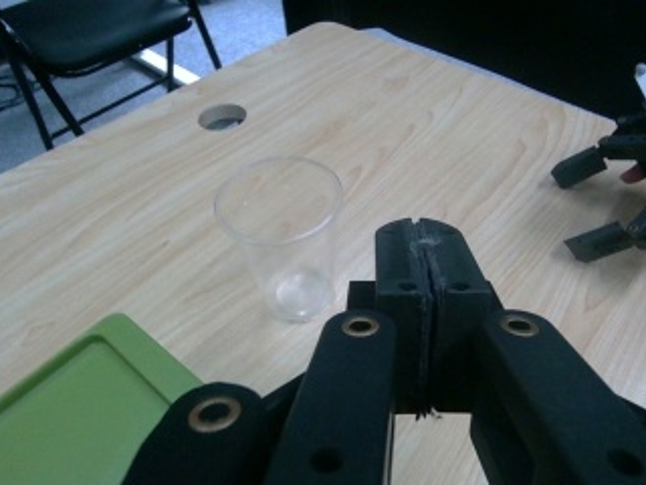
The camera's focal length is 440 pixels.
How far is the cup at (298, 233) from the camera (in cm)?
29.0
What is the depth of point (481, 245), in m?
0.34
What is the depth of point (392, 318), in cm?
8.3
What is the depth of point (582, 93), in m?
1.17
